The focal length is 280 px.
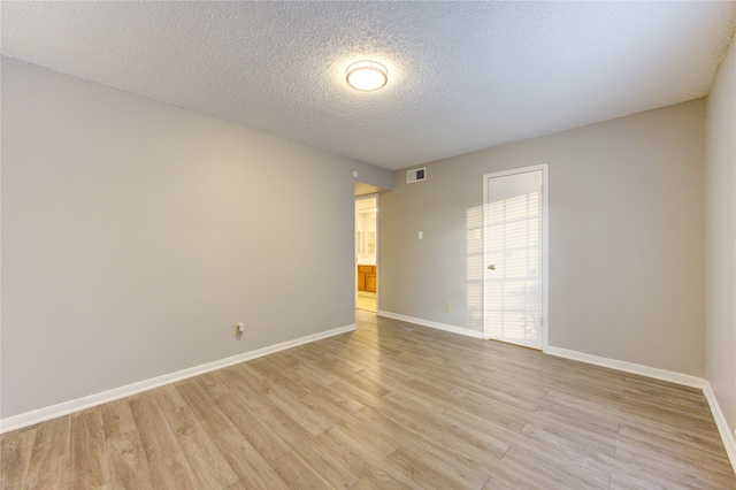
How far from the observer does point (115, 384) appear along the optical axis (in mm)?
2297

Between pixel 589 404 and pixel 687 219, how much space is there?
75.6 inches

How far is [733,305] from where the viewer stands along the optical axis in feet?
5.52

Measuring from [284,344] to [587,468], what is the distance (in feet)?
9.59

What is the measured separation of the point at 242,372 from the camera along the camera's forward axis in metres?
2.78

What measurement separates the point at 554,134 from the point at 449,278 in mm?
2284

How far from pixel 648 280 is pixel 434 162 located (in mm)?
2915

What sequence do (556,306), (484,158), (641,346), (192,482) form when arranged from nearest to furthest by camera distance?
(192,482)
(641,346)
(556,306)
(484,158)

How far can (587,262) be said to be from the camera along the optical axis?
3025 mm

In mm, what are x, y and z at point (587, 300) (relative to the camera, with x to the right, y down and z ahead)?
(2403, 612, 3023)

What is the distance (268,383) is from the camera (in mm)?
2547

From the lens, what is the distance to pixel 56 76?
6.87ft

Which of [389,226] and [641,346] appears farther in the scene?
[389,226]

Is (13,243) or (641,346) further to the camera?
(641,346)

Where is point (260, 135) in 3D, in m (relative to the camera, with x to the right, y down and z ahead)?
(-1.25, -1.28, 3.21)

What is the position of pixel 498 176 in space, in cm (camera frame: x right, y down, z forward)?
(175, -92, 370)

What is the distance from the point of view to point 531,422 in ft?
6.49

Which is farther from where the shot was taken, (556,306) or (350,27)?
(556,306)

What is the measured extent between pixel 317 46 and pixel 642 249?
3447 millimetres

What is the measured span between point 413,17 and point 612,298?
3.22m

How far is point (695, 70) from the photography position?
2.08 metres

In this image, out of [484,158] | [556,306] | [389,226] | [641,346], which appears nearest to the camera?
[641,346]

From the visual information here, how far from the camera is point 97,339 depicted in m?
2.23
